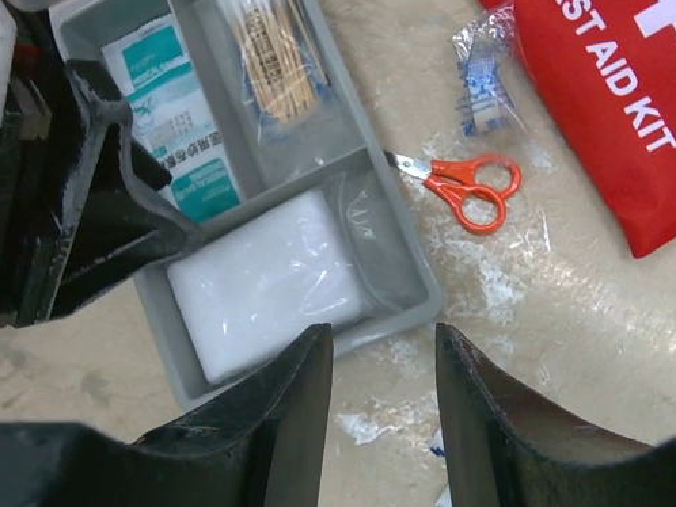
**Question:** Guess how far the spot at [304, 392] is from the lens.
**Answer:** 10.1 cm

**Question:** Guess how far the spot at [344, 18] is from the lens.
**Answer:** 30.4 cm

**Question:** Guess how far the spot at [365, 95] is from the lens.
**Answer:** 29.6 cm

**Question:** Guess how far the spot at [468, 140] is from the lens.
**Answer:** 27.8 cm

